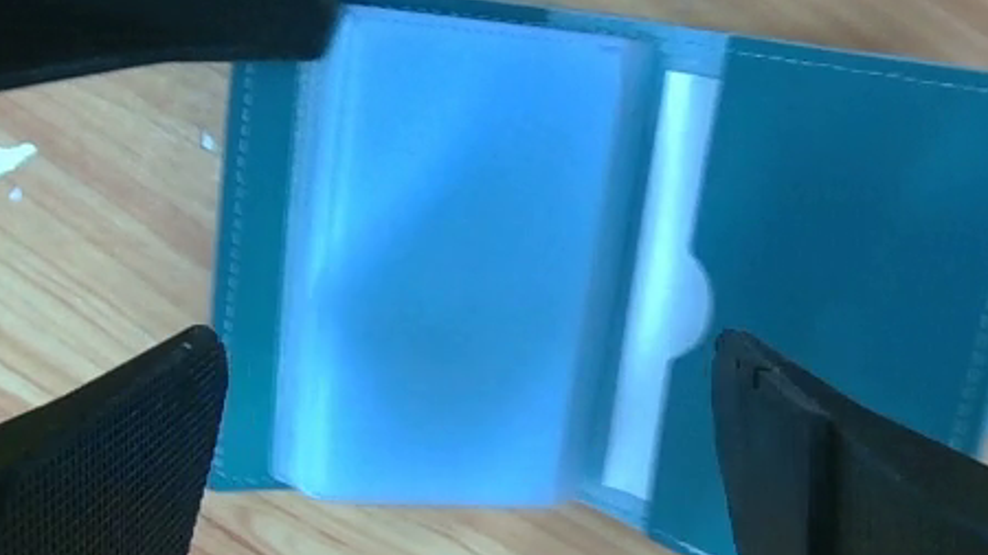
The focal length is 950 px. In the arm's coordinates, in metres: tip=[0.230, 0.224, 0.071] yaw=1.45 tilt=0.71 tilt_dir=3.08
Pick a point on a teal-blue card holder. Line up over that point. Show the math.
Teal-blue card holder: pixel (543, 191)
Where the gripper would land: (483, 307)
Error right in the picture ~ 0.011 m
Error up in the picture ~ 0.022 m
Picture right, in the arm's axes = (cos(yaw), sin(yaw)) = (cos(1.45), sin(1.45)) = (0.121, 0.993)
Picture up, in the arm's axes = (-sin(yaw), cos(yaw)) = (-0.993, 0.121)
Move = error right * picture right + error up * picture up = 0.011 * (0.121, 0.993) + 0.022 * (-0.993, 0.121) = (-0.021, 0.014) m
Target = tip + move = (0.230, 0.224) + (-0.021, 0.014) = (0.209, 0.238) m
Length of the move = sqrt((-0.021)**2 + 0.014**2) = 0.025 m
Lined up to begin with (within 0.02 m)? 0.025 >= 0.02, so no
